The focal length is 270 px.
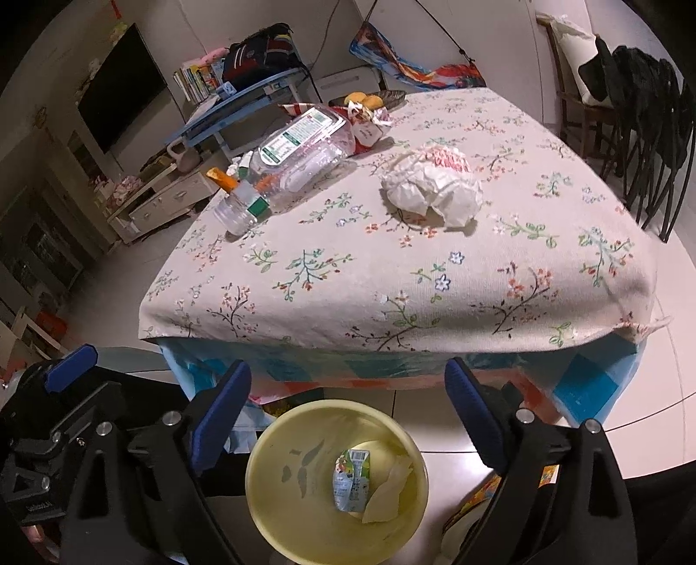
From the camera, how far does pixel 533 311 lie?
5.10 inches

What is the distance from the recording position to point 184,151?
4.193ft

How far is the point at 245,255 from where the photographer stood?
0.223 meters

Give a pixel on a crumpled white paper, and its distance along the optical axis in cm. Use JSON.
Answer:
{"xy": [435, 187], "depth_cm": 14.9}

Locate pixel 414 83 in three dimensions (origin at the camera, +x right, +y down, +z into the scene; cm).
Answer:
(29.6, -92.4, 89.1)

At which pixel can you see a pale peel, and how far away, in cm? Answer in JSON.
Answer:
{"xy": [389, 496], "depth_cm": 36.6}

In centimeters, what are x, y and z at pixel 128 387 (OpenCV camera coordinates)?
(-26.9, 11.7, 22.8)

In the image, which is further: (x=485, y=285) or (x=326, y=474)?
(x=326, y=474)

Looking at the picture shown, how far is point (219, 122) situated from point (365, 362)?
1326 mm

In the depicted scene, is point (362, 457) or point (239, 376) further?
point (362, 457)

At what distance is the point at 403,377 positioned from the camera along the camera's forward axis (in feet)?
0.904

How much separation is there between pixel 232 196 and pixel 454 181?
20.1 centimetres

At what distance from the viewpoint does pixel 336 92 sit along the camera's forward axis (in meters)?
1.027

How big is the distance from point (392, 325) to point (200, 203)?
6.434 ft

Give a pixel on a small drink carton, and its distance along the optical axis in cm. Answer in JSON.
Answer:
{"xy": [350, 483], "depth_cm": 38.4}

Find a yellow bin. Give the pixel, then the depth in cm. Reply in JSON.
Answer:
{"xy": [279, 461], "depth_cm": 30.9}

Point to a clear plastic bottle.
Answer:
(300, 157)

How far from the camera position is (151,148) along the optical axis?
155.1 cm

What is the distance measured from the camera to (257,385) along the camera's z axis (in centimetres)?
36.3

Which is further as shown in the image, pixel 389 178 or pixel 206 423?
pixel 389 178

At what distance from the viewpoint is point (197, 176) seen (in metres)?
1.359

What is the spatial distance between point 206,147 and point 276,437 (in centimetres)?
185.4
